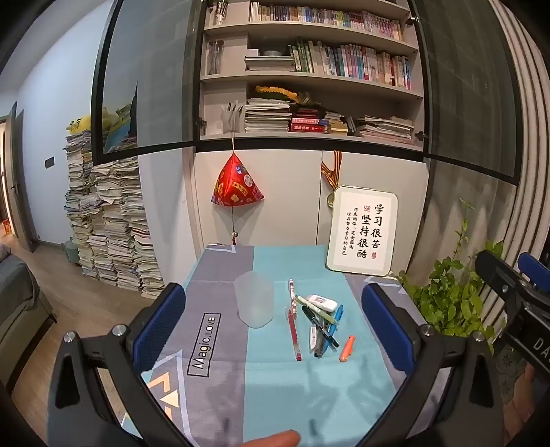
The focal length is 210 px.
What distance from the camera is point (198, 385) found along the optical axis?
0.835 ft

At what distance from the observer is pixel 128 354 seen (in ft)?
0.171

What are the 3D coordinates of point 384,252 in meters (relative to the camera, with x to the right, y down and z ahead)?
(0.305, 0.078, 0.536)

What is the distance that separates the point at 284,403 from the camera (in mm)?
236

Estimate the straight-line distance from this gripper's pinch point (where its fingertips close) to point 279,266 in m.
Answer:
0.476

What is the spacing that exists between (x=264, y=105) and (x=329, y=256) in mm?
643

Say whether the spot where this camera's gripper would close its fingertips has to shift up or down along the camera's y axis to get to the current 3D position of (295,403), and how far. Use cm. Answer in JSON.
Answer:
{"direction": "down", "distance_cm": 23.9}

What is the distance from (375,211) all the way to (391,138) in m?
0.548

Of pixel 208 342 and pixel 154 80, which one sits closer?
pixel 208 342

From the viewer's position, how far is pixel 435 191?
2.689 feet

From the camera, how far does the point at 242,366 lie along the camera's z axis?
0.989 ft

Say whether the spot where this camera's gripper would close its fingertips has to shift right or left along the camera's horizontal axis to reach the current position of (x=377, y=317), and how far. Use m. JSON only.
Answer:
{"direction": "right", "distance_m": 0.051}

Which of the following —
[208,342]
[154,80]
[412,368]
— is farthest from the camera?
[154,80]

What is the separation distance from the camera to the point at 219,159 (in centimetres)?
79.3

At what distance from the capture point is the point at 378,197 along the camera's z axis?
54.8 cm

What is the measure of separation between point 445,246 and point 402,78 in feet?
2.843

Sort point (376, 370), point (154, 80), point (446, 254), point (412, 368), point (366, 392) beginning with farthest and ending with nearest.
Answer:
point (446, 254)
point (154, 80)
point (376, 370)
point (366, 392)
point (412, 368)

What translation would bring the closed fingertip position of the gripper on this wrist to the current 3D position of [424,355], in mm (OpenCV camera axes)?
(53, 12, -80)

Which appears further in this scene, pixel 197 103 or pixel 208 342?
pixel 197 103

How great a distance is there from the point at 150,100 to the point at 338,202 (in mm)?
813

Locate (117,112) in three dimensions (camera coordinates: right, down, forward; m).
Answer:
(-0.939, -0.663, 0.850)

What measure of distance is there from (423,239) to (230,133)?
1086 mm

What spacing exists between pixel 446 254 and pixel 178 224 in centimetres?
121.8

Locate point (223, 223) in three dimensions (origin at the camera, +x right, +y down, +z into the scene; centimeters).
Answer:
(-22.8, -0.4, 90.3)

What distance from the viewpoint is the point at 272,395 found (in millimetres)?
251

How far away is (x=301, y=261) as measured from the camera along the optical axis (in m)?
0.624

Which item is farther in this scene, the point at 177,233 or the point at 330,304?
the point at 177,233
